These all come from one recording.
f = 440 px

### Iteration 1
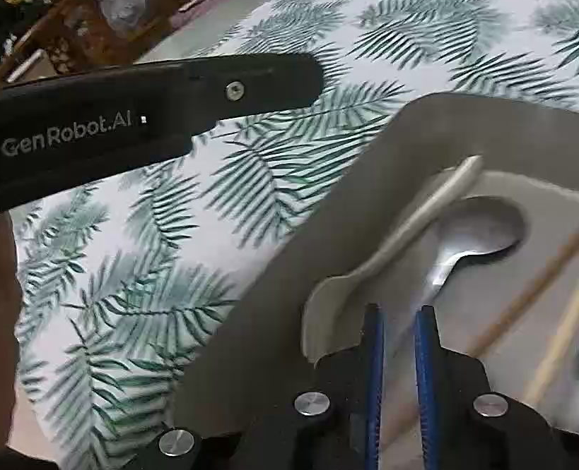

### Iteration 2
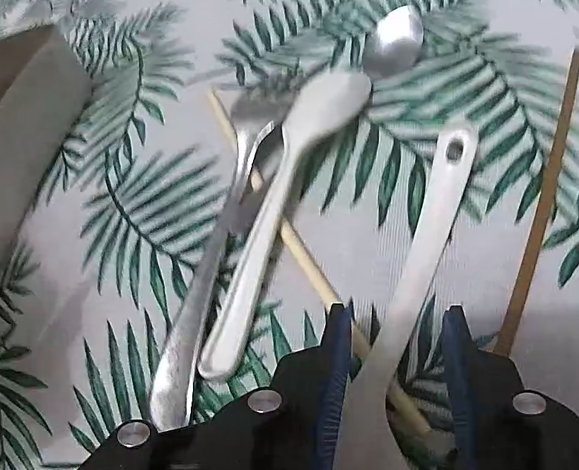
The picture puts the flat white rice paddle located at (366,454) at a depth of 4.6 in.
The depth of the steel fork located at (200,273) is 6.7 in.
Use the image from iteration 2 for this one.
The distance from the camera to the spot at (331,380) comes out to 3.7 in.
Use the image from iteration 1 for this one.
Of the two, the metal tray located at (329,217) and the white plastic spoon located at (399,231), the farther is the white plastic spoon.
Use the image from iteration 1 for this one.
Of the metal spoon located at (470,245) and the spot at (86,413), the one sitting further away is the spot at (86,413).
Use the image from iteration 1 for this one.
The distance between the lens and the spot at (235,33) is 24.5 in.
